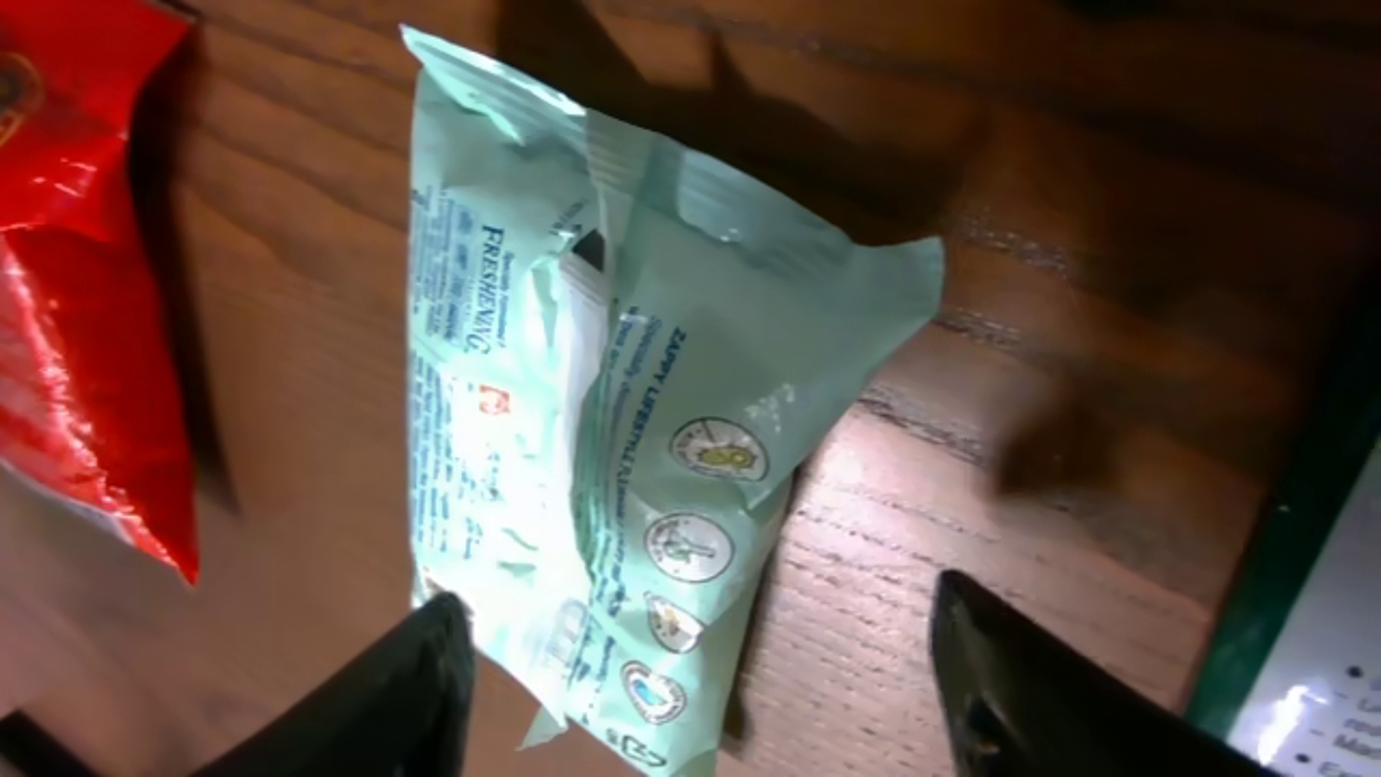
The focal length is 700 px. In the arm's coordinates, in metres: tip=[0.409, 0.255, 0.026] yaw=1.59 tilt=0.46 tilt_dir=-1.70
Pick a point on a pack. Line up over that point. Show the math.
Pack: pixel (629, 434)
Where the gripper would land: (711, 602)
Error right in the image ≈ -0.009 m
Error up in the image ≈ 0.027 m
Image right, in the arm's axes = (cos(yaw), sin(yaw)) = (cos(1.59), sin(1.59)) = (-0.019, 1.000)
Image up, in the arm's axes = (-sin(yaw), cos(yaw)) = (-1.000, -0.019)
Move = error right × image right + error up × image up = -0.009 × (-0.019, 1.000) + 0.027 × (-1.000, -0.019) = (-0.027, -0.010) m
Target = tip + move = (0.409, 0.255) + (-0.027, -0.010) = (0.382, 0.245) m
Length of the move = √((-0.027)² + (-0.010)²) = 0.029 m
Lined up to begin with (within 0.02 m)? 0.029 ≥ 0.02, so no
